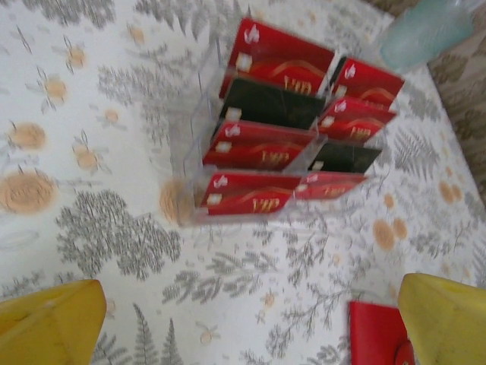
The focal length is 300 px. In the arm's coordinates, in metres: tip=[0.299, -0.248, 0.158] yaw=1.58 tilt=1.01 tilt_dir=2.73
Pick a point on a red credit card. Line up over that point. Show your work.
Red credit card: at (269, 55)
Going straight down, the gripper lands at: (139, 307)
Offset right in the image ≈ 0.039 m
Offset up in the image ≈ 0.158 m
Image right, in the arm's axes = (cos(yaw), sin(yaw)) = (cos(1.58), sin(1.58)) = (-0.009, 1.000)
Image up, in the arm's axes = (-sin(yaw), cos(yaw)) = (-1.000, -0.009)
Move = offset right × image right + offset up × image up = 0.039 × (-0.009, 1.000) + 0.158 × (-1.000, -0.009) = (-0.158, 0.038) m
New position = tip + move = (0.299, -0.248) + (-0.158, 0.038) = (0.141, -0.210) m
Length of the move = √((-0.158)² + 0.038²) = 0.163 m
Lined up to begin with (within 0.02 m)? 0.163 ≥ 0.02, so no
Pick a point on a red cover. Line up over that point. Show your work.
Red cover: at (380, 342)
Going straight down, the gripper lands at: (139, 307)
Offset right in the image ≈ 0.232 m
Offset up in the image ≈ -0.030 m
Image right, in the arm's axes = (cos(yaw), sin(yaw)) = (cos(1.58), sin(1.58)) = (-0.009, 1.000)
Image up, in the arm's axes = (-sin(yaw), cos(yaw)) = (-1.000, -0.009)
Move = offset right × image right + offset up × image up = 0.232 × (-0.009, 1.000) + (-0.030) × (-1.000, -0.009) = (0.028, 0.232) m
New position = tip + move = (0.299, -0.248) + (0.028, 0.232) = (0.327, -0.016) m
Length of the move = √(0.028² + 0.232²) = 0.234 m
Lined up to begin with (within 0.02 m)? 0.234 ≥ 0.02, so no
